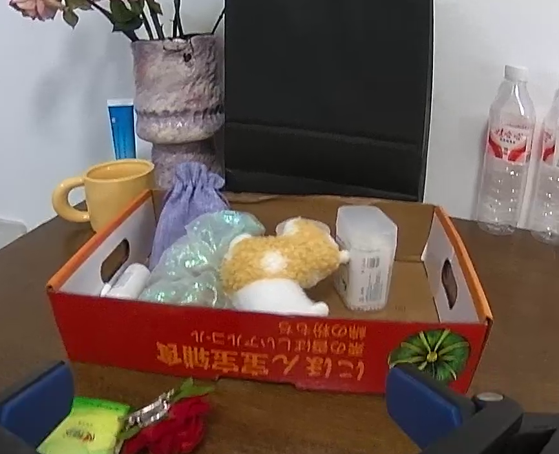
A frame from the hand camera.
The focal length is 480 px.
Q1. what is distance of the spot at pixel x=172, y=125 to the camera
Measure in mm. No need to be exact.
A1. 639

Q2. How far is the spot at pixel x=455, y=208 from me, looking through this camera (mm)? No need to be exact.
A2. 673

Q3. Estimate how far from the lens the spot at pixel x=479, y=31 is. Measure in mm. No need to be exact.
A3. 567

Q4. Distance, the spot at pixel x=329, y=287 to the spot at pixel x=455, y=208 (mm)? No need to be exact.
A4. 299

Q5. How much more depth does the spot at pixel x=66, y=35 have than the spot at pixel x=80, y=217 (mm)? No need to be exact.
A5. 172

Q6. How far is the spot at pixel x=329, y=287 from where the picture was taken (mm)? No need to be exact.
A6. 478

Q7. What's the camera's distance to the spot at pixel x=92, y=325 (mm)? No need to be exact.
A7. 343

